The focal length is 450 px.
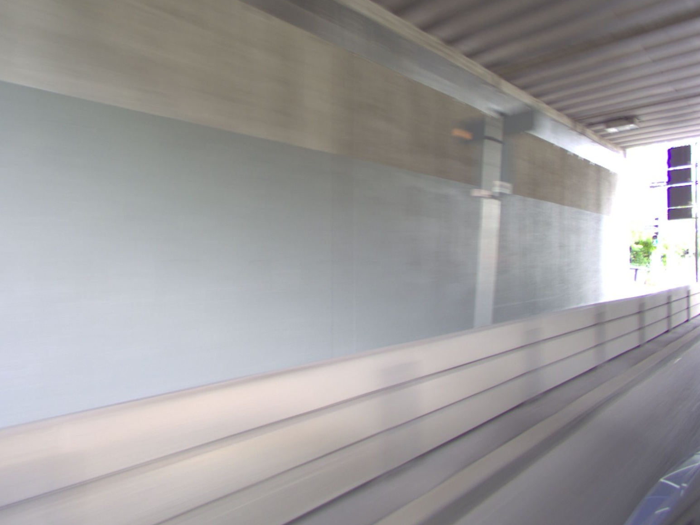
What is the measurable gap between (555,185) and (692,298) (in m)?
3.67

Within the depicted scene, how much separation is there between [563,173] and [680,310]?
3.86m

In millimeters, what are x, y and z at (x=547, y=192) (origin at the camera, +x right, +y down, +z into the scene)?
(4541, -1565, 10776)

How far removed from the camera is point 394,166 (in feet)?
21.8

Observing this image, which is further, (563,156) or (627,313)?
(563,156)

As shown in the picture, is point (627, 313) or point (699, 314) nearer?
point (627, 313)

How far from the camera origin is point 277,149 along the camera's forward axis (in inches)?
200

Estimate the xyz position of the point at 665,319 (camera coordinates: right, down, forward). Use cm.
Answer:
(563, 97, 854)

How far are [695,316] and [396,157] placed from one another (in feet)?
28.5

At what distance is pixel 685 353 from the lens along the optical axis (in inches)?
296

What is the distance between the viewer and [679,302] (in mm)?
9474

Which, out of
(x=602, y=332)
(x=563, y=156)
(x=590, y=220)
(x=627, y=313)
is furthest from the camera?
(x=590, y=220)

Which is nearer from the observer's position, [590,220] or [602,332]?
[602,332]

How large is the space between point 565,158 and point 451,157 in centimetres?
529

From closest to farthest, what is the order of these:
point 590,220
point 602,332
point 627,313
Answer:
point 602,332
point 627,313
point 590,220

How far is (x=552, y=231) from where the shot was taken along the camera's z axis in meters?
11.1

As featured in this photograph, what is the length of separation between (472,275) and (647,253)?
85.2 feet

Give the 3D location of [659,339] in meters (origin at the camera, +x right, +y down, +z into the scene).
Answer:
(5.10, 1.23, 7.89)

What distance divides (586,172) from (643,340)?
6.69 meters

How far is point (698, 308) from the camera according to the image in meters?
11.0

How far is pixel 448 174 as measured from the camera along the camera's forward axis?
7.71 metres

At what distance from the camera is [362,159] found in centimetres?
611

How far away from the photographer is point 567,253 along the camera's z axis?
11684 mm
